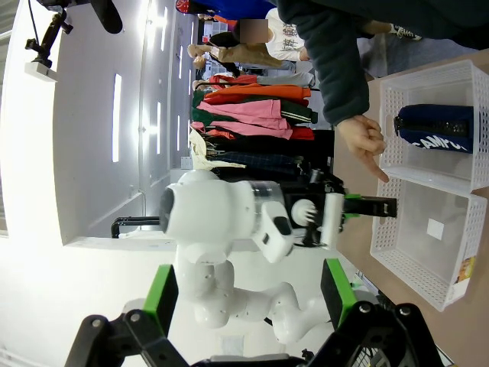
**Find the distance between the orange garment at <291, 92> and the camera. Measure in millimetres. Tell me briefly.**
I'd estimate 1882 mm.

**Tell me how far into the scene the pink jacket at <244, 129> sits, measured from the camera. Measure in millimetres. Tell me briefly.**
It's roughly 1857 mm from the lens.

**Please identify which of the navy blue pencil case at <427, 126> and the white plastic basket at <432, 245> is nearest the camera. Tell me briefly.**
The navy blue pencil case is closest.

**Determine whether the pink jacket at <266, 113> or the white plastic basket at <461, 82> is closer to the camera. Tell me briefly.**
Should be the white plastic basket.

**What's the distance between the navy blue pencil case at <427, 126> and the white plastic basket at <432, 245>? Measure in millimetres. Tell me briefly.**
Best guess: 257 mm.

